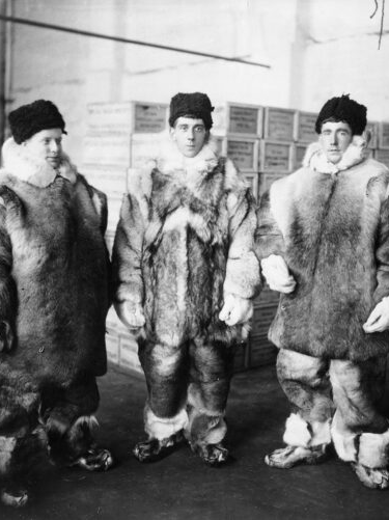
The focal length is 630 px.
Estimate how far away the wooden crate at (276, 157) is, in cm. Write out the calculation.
Edges: (277, 142), (277, 173)
Physical size ≈ 24.3 cm
Size in the image = 173 − 142 = 31 px
Distance = focal length × physical size ÷ size in the image = 630 × 24.3 ÷ 31 = 493.8 cm
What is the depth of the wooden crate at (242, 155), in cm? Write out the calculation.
Edges: (224, 151), (259, 151)
Physical size ≈ 25.7 cm
Size in the image = 259 − 224 = 35 px
Distance = focal length × physical size ÷ size in the image = 630 × 25.7 ÷ 35 = 462.6 cm
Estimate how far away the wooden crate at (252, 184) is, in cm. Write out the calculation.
Edges: (244, 172), (258, 198)
Physical size ≈ 22.4 cm
Size in the image = √((258 − 244)² + (198 − 172)²) = 30 px
Distance = focal length × physical size ÷ size in the image = 630 × 22.4 ÷ 30 = 470.4 cm
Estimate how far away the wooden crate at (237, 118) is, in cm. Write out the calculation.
Edges: (214, 120), (262, 120)
Physical size ≈ 35.4 cm
Size in the image = 262 − 214 = 48 px
Distance = focal length × physical size ÷ size in the image = 630 × 35.4 ÷ 48 = 464.6 cm
